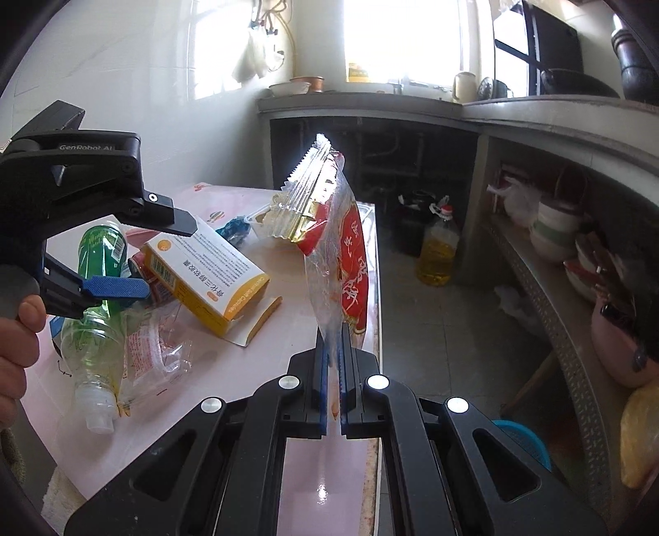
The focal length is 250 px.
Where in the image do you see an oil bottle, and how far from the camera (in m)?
[439,256], 0.988 m

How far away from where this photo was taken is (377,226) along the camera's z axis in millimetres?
1500

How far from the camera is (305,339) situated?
217 mm

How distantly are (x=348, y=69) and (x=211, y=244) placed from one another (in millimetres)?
1616

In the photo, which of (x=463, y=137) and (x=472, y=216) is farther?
(x=463, y=137)

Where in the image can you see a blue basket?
[523,441]

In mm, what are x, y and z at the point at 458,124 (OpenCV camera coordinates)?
(512, -634, 853)

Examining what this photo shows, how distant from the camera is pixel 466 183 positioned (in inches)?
47.31

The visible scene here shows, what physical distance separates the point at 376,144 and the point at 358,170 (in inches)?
7.49

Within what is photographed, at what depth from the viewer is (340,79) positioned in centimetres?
126.4

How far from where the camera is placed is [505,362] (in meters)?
0.688

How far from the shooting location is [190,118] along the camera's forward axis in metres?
0.606

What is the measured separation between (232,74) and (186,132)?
0.372 m

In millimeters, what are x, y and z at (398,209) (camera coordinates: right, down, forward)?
(295, -309, 1171)

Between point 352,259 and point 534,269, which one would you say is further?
point 534,269

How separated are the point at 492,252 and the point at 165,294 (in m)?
1.074

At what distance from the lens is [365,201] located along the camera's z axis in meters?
1.477

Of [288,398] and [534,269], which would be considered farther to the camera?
[534,269]

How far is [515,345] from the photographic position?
738mm
